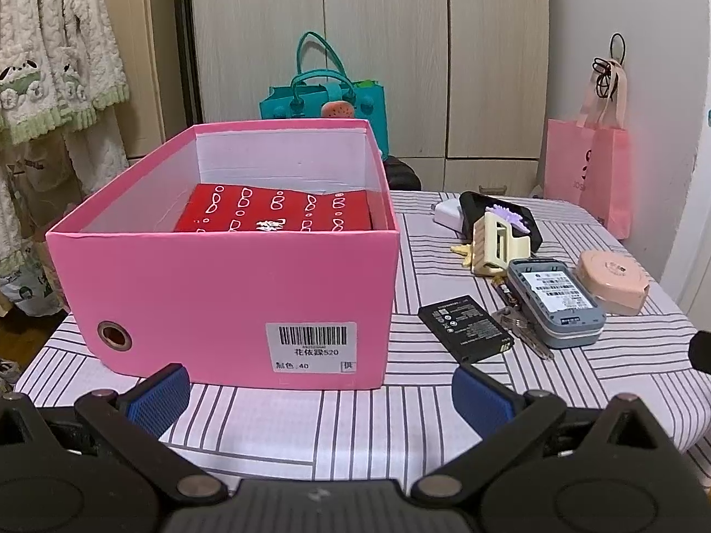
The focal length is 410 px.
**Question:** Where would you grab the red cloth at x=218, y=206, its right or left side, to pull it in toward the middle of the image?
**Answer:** Right.

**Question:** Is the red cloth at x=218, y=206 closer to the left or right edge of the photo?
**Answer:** Left.

